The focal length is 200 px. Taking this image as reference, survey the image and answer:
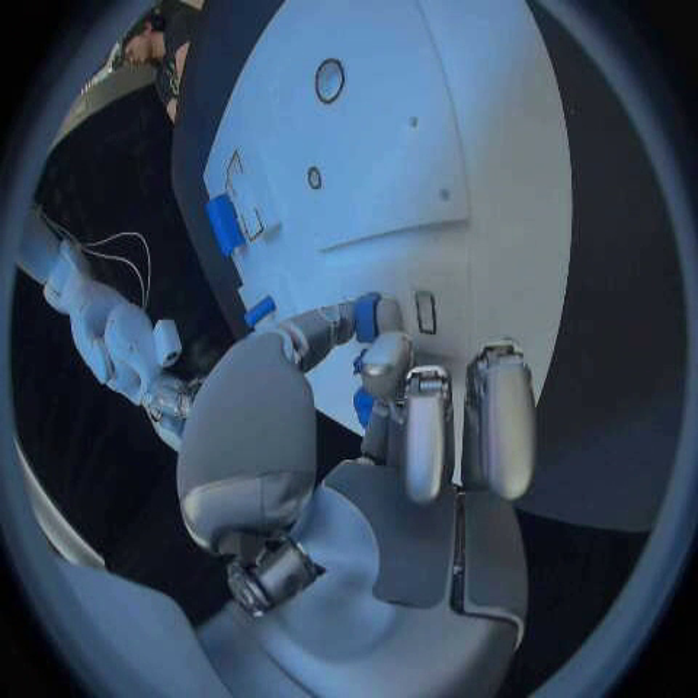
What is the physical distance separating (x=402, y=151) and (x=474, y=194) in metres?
0.039

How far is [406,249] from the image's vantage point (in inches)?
4.24

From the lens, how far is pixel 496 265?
0.262 feet

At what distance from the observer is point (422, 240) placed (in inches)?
3.91

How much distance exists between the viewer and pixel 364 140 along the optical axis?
8.4 centimetres

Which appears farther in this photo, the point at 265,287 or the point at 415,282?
the point at 265,287

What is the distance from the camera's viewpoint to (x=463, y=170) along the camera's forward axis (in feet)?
0.222

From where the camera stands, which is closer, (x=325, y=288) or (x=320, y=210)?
(x=320, y=210)

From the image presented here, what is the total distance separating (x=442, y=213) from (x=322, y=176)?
80 mm

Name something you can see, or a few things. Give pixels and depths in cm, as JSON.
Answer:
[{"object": "small blue peg", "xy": [368, 311], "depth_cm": 12.8}]

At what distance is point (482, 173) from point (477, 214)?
0.016 meters

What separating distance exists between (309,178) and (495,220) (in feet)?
0.390

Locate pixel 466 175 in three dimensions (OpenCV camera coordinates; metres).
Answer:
(0.052, -0.063, 0.068)

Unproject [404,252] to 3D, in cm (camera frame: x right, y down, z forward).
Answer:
(3.1, -4.5, 10.9)

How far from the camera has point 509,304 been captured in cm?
8.4

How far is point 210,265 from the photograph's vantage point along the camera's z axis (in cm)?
41.8

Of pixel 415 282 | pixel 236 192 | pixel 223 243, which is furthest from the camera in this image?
pixel 223 243

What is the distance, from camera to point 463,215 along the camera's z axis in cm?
7.7
